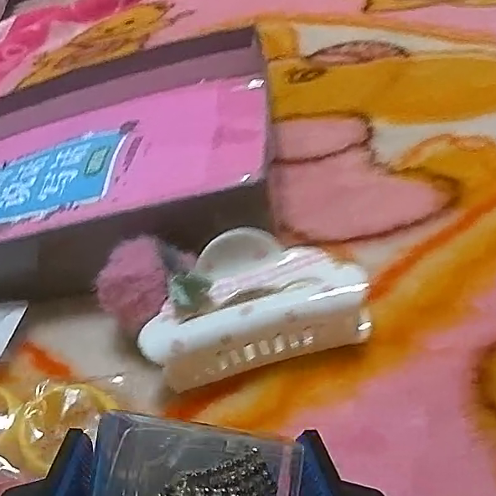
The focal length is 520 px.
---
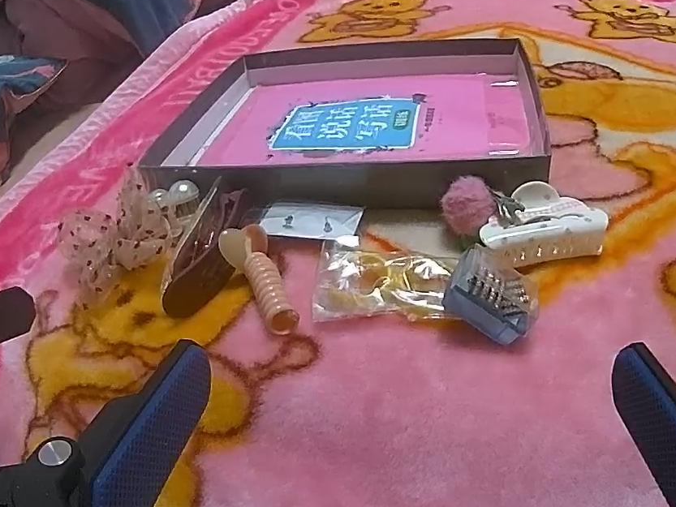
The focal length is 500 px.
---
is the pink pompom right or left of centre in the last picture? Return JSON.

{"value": "right"}

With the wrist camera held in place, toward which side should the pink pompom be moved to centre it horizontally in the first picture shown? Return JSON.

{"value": "right"}

